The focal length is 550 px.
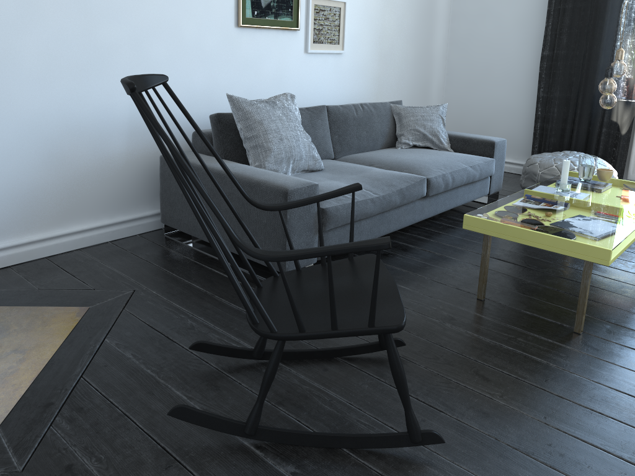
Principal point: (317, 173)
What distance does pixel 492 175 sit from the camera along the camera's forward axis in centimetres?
404

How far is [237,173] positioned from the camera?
267 cm

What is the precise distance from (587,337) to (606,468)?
2.54ft

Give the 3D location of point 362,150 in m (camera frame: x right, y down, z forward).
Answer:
(0.33, -0.16, 3.98)

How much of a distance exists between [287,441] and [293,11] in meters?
2.97

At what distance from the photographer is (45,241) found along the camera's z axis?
2804mm

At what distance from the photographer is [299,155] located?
10.1 feet

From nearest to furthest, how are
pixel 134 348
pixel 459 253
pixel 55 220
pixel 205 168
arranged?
pixel 205 168, pixel 134 348, pixel 55 220, pixel 459 253

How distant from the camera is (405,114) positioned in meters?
4.20

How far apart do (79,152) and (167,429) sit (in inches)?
68.6

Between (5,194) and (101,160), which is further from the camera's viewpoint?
(101,160)

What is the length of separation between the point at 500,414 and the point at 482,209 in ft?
30.8

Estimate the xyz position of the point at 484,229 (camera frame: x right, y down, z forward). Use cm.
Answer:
(72, 24, 236)

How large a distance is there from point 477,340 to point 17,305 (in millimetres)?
1895

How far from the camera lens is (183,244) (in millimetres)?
3058

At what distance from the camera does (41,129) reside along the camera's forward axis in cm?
270

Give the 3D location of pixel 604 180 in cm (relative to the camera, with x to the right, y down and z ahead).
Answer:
(167, 4, 317)

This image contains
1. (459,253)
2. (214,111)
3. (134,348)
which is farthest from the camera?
(214,111)

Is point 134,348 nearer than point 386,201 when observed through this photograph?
Yes

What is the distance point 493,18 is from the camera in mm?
5164

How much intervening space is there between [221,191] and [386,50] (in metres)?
3.34

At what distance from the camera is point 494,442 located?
1.58m

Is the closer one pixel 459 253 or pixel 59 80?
pixel 59 80
